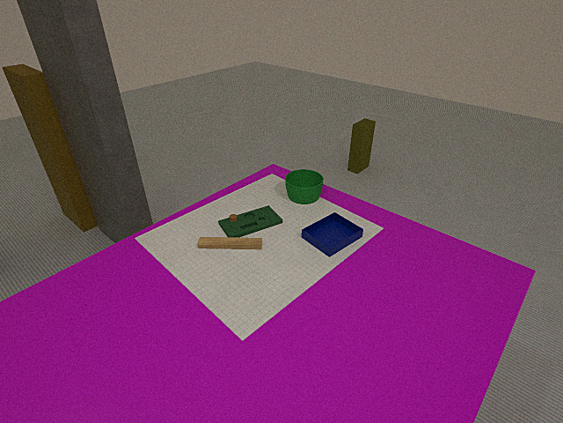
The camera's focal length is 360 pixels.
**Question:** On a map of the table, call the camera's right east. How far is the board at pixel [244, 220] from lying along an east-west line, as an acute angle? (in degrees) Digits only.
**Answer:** 29

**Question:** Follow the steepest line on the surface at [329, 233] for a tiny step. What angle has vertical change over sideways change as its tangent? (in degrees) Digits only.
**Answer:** 0

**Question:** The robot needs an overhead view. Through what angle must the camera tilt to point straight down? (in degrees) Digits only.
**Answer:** 56

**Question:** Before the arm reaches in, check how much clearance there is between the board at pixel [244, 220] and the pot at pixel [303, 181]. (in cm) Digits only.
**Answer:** 8

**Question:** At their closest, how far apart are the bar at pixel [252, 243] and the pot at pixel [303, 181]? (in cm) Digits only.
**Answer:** 20

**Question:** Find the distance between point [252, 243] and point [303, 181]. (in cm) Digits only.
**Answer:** 34

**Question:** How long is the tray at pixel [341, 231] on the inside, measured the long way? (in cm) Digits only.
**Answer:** 12

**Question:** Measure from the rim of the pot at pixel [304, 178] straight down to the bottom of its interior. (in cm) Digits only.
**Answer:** 6

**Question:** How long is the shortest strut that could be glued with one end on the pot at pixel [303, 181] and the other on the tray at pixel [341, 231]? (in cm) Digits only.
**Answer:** 10

